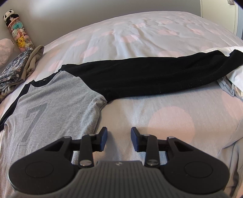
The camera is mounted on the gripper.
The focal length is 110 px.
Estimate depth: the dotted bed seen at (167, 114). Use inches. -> Maybe 6.4 in.
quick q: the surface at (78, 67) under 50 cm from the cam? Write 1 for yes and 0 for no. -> 1
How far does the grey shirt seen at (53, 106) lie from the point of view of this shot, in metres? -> About 0.231 m.
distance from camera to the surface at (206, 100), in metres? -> Its depth is about 0.155 m.
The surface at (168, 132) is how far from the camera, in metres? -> The camera is 0.145 m from the surface at (168, 132).
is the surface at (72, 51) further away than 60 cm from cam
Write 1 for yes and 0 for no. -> 0
